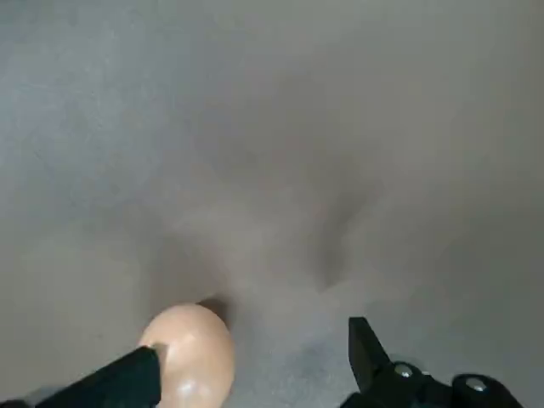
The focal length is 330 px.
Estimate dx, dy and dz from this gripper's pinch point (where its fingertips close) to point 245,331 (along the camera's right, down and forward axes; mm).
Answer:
(-6, 11, 16)

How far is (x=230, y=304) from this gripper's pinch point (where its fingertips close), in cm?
1.9

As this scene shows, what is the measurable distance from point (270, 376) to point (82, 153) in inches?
5.83

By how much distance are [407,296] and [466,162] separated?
7.7 centimetres

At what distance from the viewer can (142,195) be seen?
16.0 cm

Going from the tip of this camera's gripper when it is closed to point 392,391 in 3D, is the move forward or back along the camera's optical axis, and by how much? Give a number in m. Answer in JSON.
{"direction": "back", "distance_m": 0.069}

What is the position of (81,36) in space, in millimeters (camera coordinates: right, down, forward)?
(-89, -78, 151)

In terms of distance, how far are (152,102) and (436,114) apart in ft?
0.465

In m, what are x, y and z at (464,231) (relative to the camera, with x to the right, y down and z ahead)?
(0.103, 0.014, 0.175)

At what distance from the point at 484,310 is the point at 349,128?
0.126 metres

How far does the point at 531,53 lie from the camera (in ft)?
0.552

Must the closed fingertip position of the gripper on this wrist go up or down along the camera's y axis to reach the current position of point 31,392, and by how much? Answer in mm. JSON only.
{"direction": "down", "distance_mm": 40}

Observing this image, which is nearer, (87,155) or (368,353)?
(368,353)

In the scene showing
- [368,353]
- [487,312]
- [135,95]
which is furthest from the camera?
[487,312]

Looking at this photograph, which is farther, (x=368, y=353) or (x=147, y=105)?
(x=147, y=105)

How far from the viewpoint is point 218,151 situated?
6.34 inches

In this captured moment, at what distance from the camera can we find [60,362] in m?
0.165

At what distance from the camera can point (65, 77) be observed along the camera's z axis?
0.152 m

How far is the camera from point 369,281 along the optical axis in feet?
0.571

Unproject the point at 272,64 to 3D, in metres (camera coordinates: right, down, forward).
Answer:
(0.000, -0.068, 0.159)

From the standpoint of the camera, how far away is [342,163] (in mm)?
166

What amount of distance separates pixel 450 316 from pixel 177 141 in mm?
172

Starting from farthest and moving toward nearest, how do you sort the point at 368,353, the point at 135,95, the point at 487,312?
the point at 487,312
the point at 135,95
the point at 368,353

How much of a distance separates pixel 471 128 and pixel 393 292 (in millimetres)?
95

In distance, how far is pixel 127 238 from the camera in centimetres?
16.2

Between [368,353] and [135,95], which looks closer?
[368,353]

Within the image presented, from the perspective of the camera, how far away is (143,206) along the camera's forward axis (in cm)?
16.1
